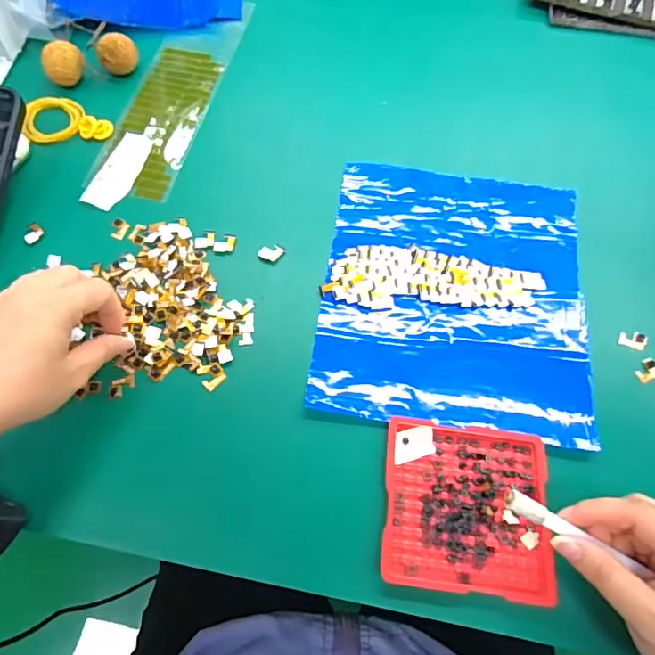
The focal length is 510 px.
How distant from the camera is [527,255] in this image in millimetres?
416

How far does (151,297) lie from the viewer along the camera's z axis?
14.56 inches

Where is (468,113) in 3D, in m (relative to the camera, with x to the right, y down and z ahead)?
(0.129, -0.197, 0.481)

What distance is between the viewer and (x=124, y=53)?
0.467 metres

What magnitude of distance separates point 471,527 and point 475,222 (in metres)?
0.241

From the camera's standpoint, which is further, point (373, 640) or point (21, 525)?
point (373, 640)

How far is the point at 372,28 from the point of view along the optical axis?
1.725 ft

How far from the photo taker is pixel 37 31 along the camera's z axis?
1.620 ft

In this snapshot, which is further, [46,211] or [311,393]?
[46,211]

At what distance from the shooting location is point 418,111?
18.96 inches

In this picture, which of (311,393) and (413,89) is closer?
(311,393)

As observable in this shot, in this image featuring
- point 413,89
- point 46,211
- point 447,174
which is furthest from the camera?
point 413,89

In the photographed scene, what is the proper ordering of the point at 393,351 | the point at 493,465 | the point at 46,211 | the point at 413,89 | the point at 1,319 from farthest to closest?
the point at 413,89
the point at 46,211
the point at 393,351
the point at 493,465
the point at 1,319

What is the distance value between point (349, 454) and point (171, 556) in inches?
5.07

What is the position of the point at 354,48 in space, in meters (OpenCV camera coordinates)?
(0.025, -0.277, 0.515)

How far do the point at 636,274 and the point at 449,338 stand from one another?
6.78 inches

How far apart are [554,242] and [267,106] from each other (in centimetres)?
28.4

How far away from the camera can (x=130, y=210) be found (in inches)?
16.28

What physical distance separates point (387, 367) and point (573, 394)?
130 mm

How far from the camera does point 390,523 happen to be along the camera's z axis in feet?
1.011

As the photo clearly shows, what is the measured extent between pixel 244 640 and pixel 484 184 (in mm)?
396

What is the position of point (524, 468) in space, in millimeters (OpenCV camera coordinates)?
(127, 92, 332)

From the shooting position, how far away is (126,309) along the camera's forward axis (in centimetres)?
36.2
